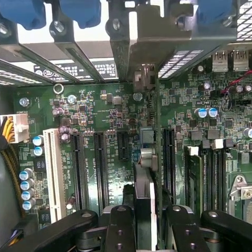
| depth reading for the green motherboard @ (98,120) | 187 millimetres |
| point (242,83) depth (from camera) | 182 millimetres |
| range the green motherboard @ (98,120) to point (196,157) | 90 millimetres |
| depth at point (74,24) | 74 millimetres |
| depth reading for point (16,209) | 190 millimetres |
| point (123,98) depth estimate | 186 millimetres |
